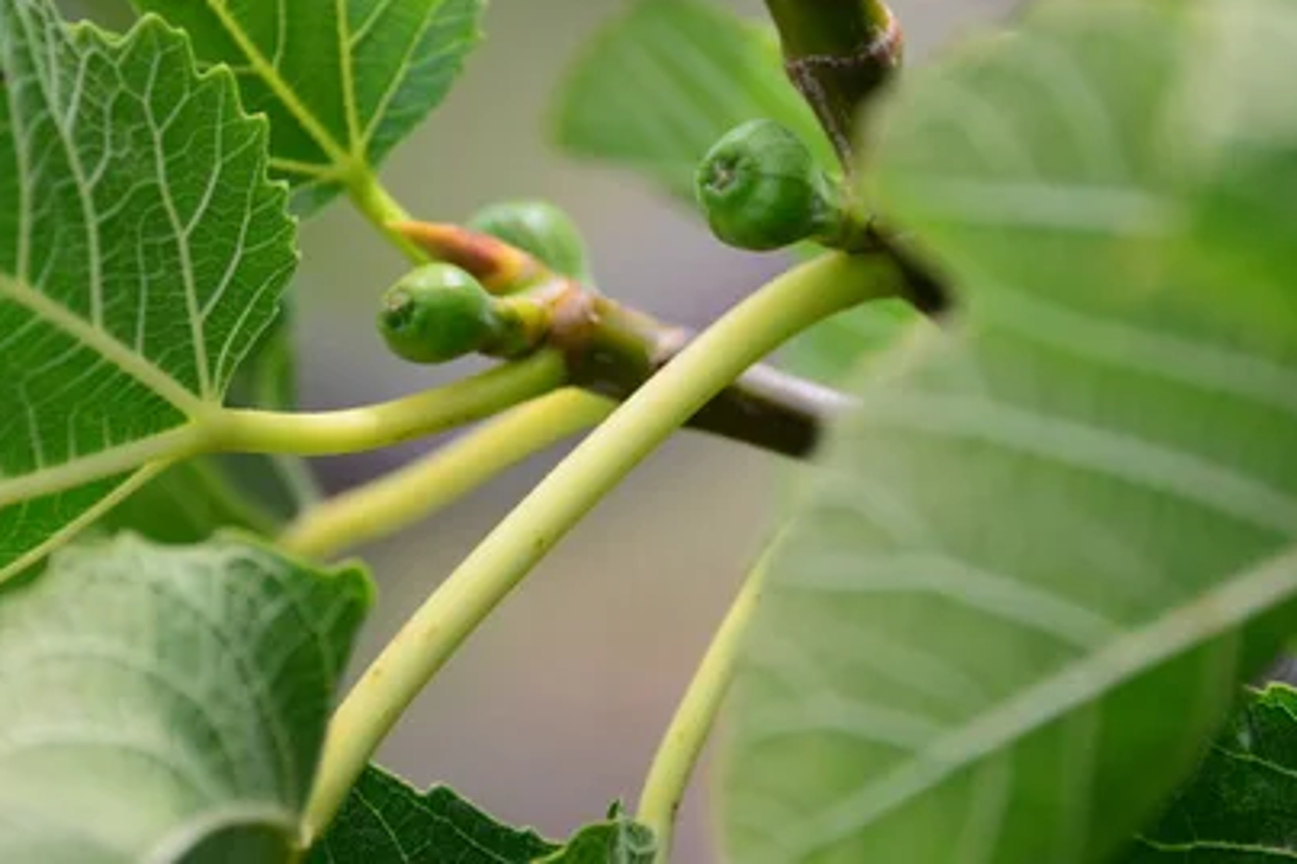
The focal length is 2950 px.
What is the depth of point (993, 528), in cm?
22.7
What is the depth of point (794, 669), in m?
0.230
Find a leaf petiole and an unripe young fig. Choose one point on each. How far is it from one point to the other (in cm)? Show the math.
Leaf petiole: at (576, 499), depth ≈ 28.8 cm
Unripe young fig: at (765, 187), depth ≈ 30.2 cm
Gap across the image ≈ 3.6 cm
Depth gap = 30.2 − 28.8 = 1.4 cm
Total distance = √(gap across the image² + depth gap²) = √(3.6² + 1.4²) = 3.9 cm
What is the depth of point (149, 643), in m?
0.255
